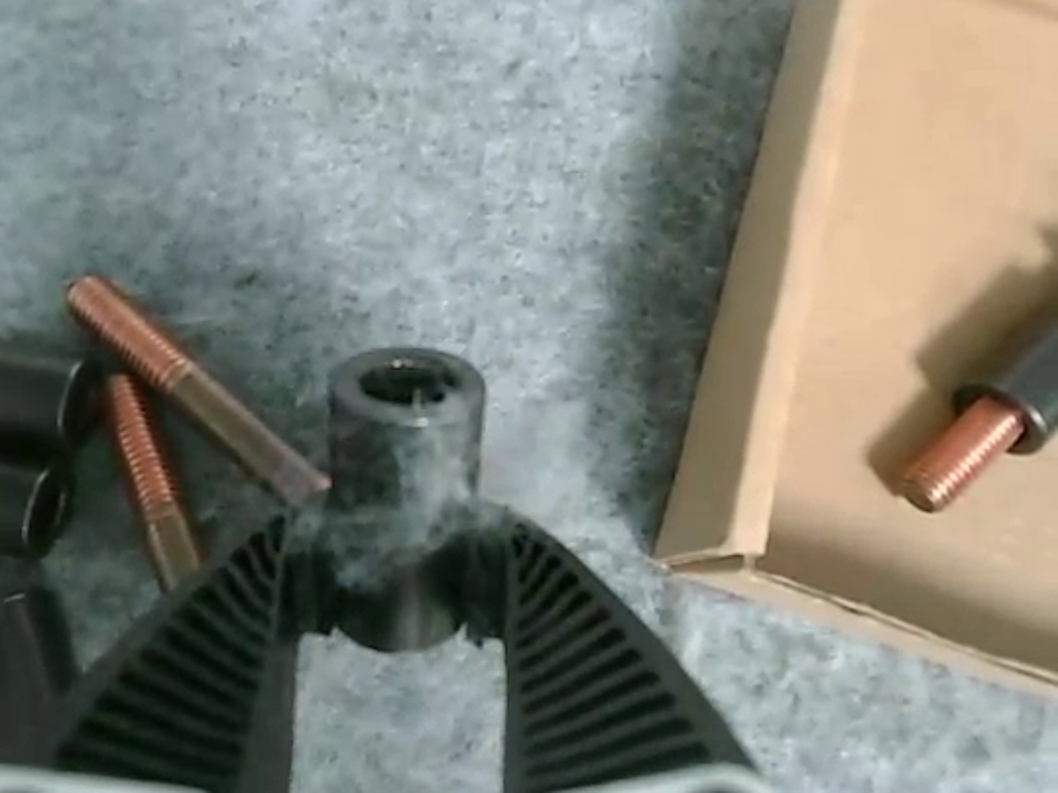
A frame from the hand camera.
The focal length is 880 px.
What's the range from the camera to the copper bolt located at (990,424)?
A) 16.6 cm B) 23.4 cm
A)
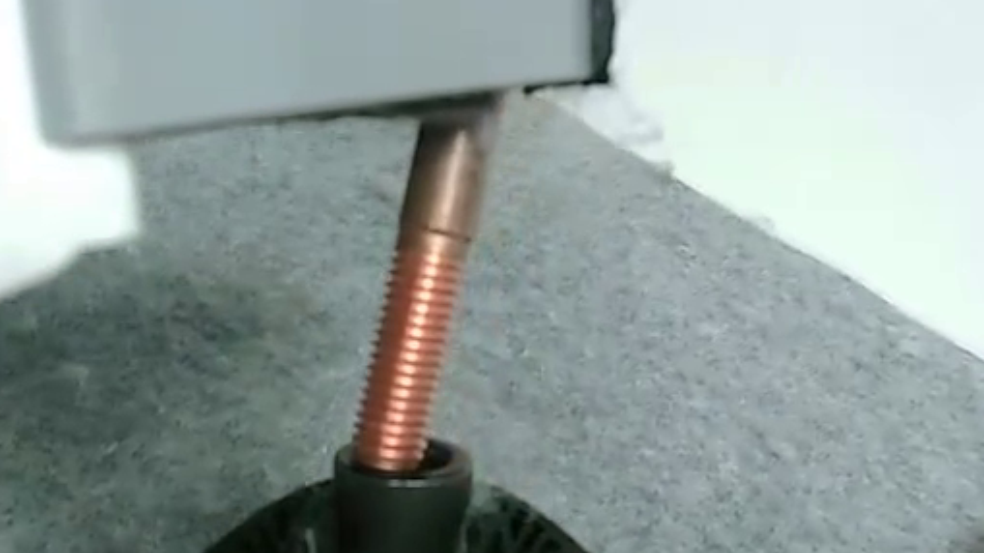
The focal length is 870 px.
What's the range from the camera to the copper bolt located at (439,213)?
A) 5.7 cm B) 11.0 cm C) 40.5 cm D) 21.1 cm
B)
